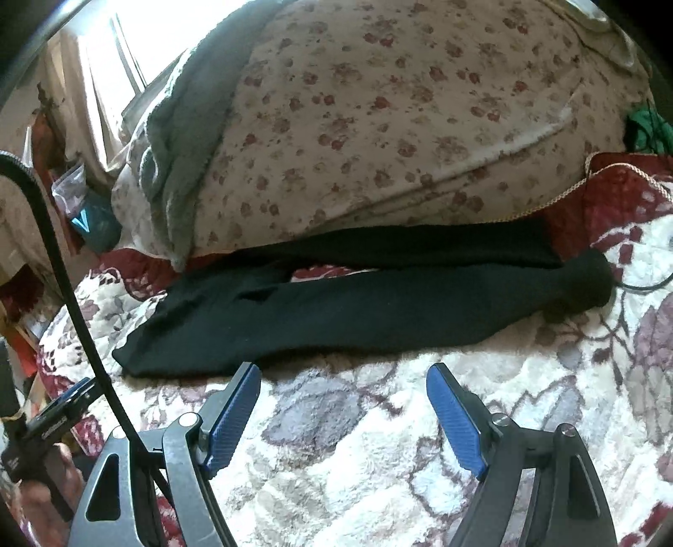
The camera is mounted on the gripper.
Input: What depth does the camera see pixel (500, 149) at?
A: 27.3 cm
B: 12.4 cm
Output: A
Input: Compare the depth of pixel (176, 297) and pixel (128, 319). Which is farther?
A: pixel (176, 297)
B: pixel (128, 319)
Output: B
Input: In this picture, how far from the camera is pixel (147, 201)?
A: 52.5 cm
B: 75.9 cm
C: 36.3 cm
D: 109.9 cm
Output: A
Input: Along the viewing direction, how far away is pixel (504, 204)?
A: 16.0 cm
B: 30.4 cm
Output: B
